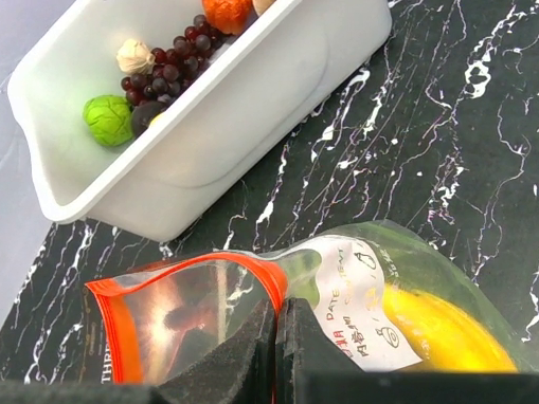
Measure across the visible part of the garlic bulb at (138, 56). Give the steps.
Physical size ≈ 4.9 cm
Endpoints: (117, 56), (153, 56)
Size in the image = 153 − 117 = 36 px
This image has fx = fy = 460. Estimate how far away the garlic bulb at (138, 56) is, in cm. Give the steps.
Distance from the camera = focal length × physical size ÷ size in the image = 460 × 4.9 ÷ 36 = 62.6 cm
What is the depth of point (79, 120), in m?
0.623
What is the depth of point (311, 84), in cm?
48.0
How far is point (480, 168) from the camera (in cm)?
41.1
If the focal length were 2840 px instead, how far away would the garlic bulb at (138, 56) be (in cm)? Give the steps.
Distance from the camera = focal length × physical size ÷ size in the image = 2840 × 4.9 ÷ 36 = 386.6 cm
